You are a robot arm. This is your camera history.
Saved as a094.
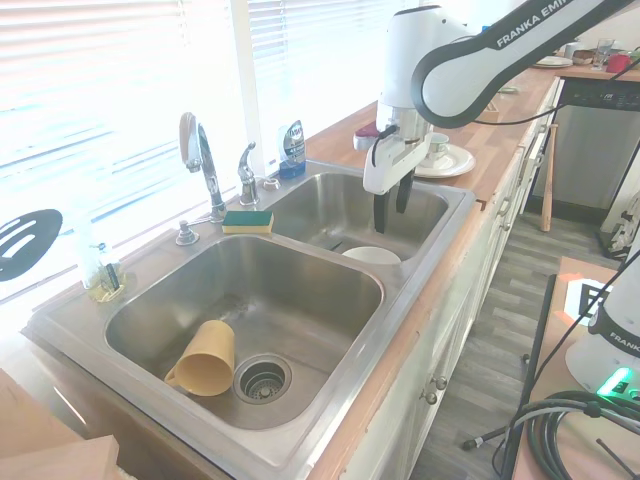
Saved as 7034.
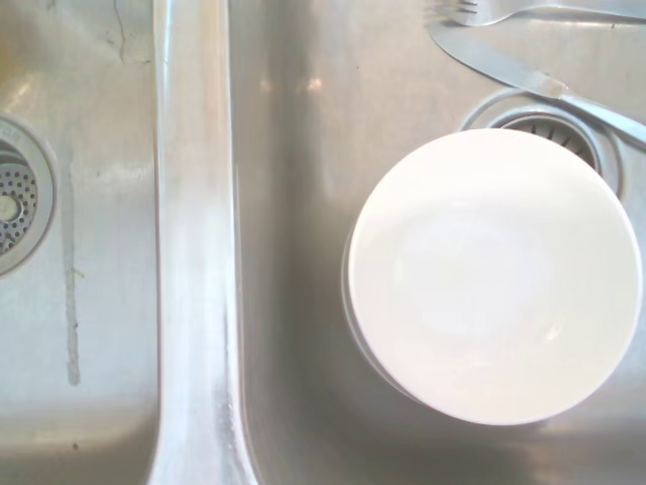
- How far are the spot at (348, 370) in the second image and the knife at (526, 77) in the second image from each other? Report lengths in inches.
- My estimate is 10 inches.
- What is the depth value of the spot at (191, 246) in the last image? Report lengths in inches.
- Somewhere near 9 inches.
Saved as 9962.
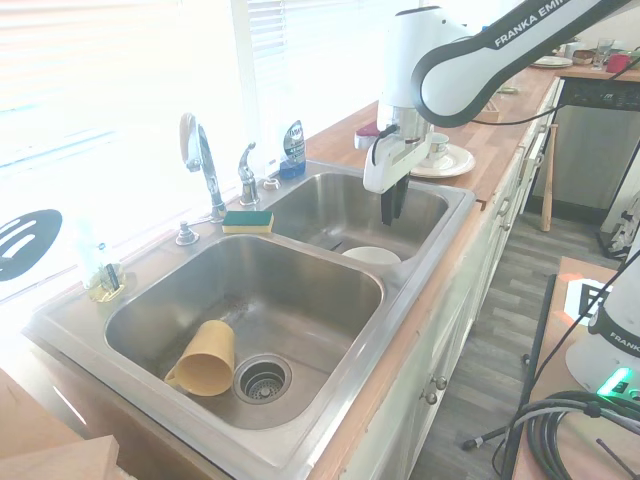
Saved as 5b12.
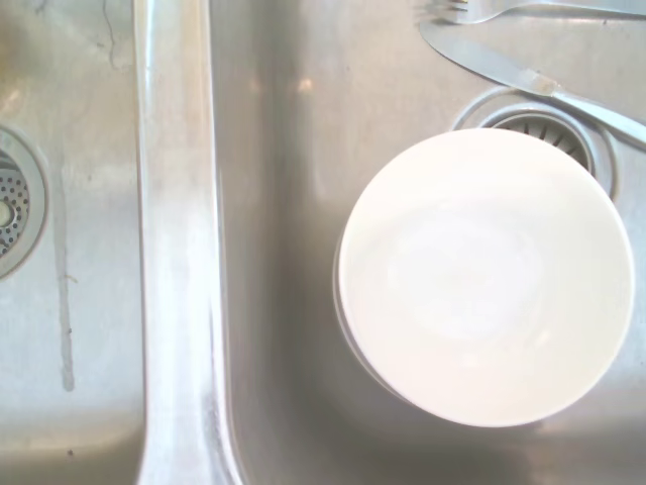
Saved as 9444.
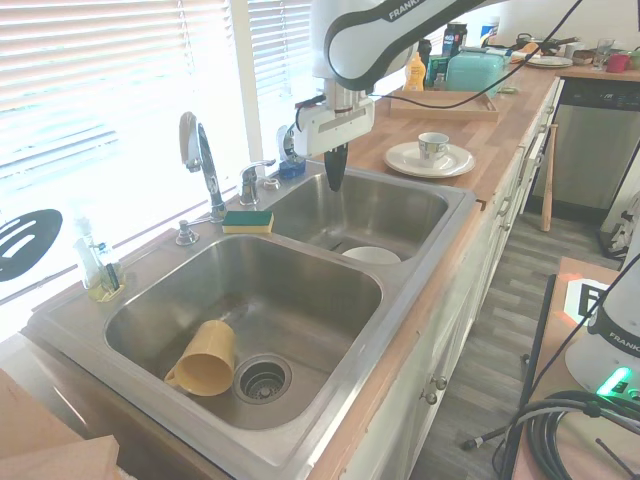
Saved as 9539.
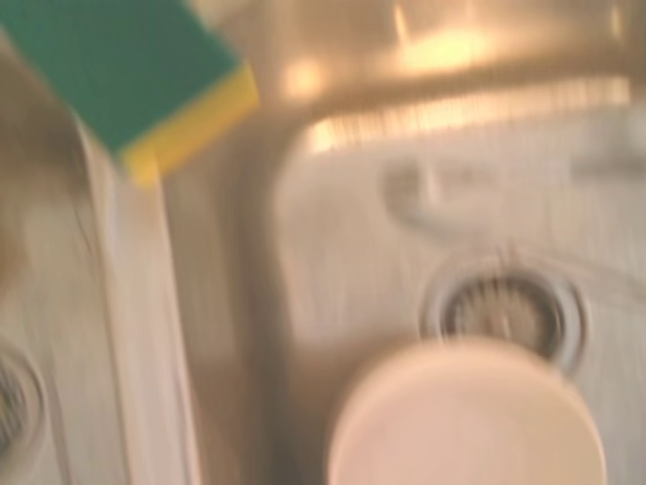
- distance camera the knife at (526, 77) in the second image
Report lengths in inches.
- 18 inches.
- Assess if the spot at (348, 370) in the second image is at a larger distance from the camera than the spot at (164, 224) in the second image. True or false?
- true
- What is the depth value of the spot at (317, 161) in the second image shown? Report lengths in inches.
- Estimated at 18 inches.
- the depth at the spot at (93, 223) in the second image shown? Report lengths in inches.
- About 18 inches from the camera.
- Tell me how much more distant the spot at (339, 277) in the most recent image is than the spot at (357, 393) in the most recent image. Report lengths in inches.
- by 4 inches
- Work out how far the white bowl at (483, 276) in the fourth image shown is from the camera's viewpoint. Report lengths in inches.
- 14 inches.
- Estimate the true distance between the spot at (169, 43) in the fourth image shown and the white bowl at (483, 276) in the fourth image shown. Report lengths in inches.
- Around 8 inches.
